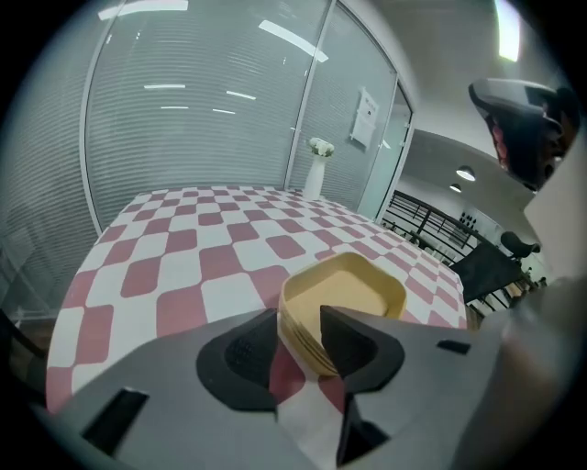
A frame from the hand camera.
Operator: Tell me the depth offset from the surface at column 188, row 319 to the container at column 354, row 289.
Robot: Around 7.3 cm.
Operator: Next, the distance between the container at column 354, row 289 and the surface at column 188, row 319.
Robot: Around 23.1 cm.
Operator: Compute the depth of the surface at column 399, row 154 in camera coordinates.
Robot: Around 165.4 cm.
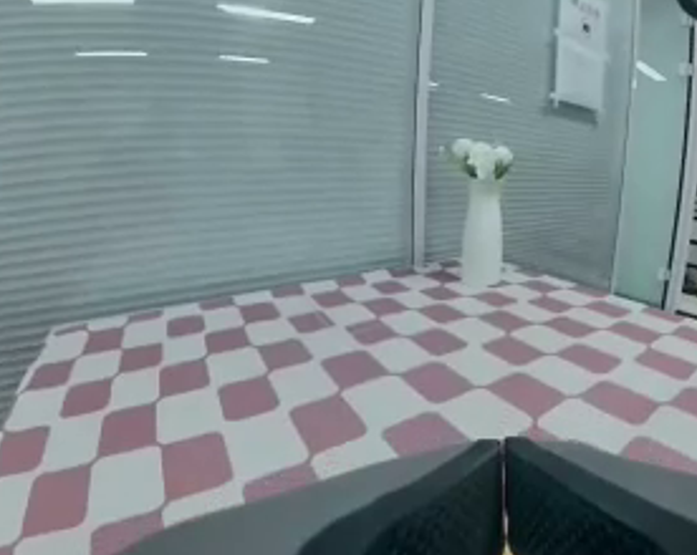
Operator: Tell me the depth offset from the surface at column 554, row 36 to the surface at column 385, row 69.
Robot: Around -15.1 cm.
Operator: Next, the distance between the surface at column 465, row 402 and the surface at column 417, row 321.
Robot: Around 24.0 cm.
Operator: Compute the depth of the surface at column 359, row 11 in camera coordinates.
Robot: Around 75.1 cm.
